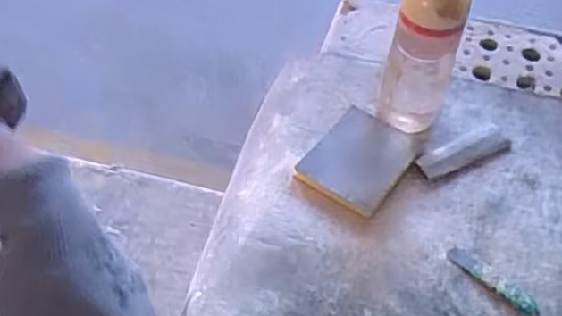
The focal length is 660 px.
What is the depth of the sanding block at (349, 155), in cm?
76.6
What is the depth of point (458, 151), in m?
0.773
